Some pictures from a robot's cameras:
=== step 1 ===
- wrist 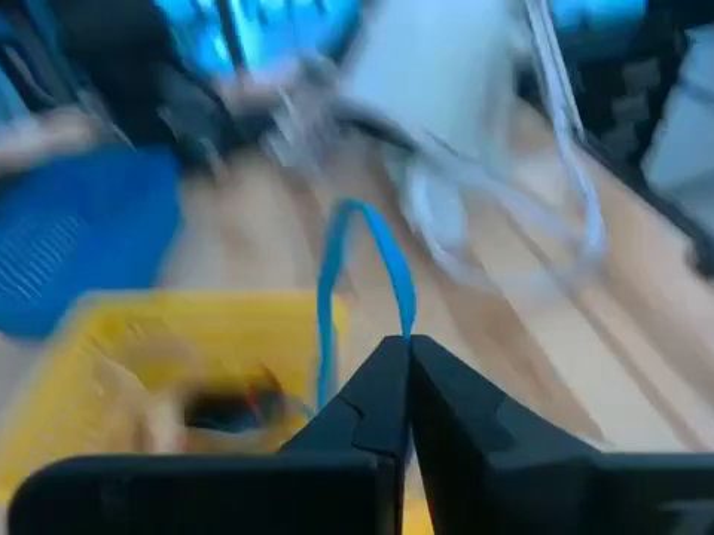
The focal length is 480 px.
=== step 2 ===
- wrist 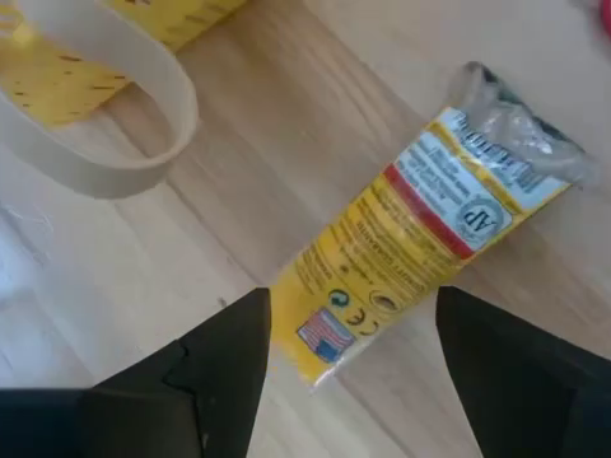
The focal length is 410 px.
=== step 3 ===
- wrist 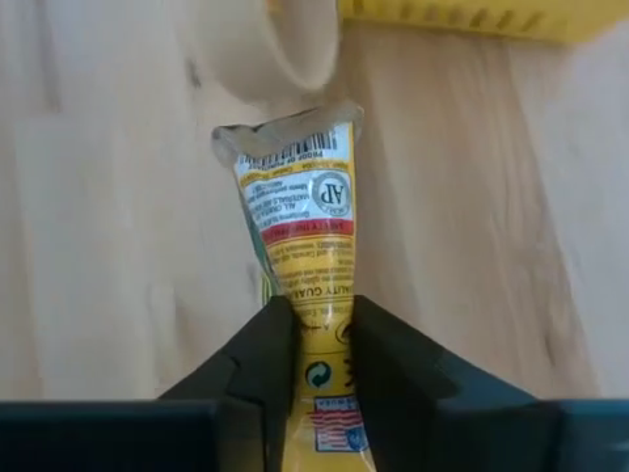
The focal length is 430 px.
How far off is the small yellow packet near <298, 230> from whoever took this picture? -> ~9.9 centimeters
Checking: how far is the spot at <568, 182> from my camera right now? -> ~13.3 centimeters
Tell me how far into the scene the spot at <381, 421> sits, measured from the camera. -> ~7.8 centimeters
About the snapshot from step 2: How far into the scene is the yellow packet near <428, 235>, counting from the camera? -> ~9.9 centimeters
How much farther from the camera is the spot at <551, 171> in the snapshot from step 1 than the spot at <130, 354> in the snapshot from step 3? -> 25.6 centimeters
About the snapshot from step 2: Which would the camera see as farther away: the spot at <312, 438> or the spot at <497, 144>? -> the spot at <312, 438>
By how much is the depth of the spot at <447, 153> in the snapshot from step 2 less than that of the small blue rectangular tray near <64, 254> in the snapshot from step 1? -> 29.1 centimeters
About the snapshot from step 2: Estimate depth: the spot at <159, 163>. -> ~9.2 centimeters
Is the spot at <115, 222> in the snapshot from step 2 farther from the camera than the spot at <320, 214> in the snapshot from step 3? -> yep
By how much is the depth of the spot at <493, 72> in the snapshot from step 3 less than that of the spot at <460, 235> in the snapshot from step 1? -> 19.7 centimeters
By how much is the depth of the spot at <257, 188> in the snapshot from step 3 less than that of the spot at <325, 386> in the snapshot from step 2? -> 3.6 centimeters
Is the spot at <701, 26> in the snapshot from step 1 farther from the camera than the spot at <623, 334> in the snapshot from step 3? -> yep
